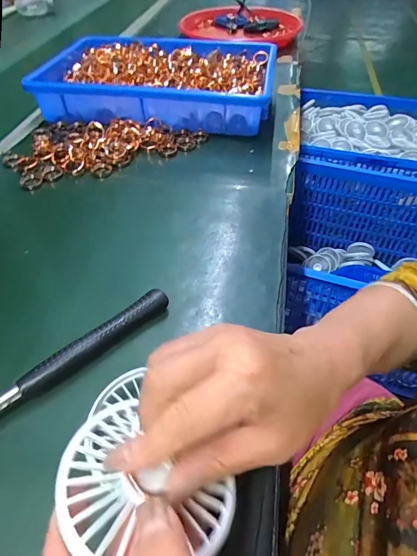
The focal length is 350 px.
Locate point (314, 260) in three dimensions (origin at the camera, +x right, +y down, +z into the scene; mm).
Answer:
(376, -61, 1249)

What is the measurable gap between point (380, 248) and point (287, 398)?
47.42 inches

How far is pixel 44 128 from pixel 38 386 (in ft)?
1.38

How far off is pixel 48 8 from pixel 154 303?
1053mm

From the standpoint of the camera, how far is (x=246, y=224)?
400mm

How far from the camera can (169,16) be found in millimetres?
1124

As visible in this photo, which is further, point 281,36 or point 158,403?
point 281,36

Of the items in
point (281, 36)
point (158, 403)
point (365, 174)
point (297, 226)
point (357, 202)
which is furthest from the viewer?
point (297, 226)

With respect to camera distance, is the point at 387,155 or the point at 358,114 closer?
the point at 387,155

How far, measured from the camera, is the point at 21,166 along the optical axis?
0.47 meters

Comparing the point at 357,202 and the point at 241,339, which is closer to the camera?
the point at 241,339

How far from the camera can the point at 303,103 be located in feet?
4.50

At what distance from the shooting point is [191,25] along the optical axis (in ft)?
2.76

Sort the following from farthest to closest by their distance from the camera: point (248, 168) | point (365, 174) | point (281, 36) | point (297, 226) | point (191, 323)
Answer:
point (297, 226) → point (365, 174) → point (281, 36) → point (248, 168) → point (191, 323)

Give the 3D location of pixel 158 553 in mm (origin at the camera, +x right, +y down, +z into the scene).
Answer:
(-19, 103, 131)

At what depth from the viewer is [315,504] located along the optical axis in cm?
28.6

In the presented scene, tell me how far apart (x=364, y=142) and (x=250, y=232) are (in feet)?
3.32

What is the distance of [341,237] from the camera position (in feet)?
4.13

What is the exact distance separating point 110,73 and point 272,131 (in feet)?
0.94

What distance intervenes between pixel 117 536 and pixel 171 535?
3.6cm

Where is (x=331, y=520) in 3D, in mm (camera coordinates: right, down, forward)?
(92, 181, 263)

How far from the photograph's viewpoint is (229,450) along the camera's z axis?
0.17 metres

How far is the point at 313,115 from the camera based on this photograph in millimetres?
1308
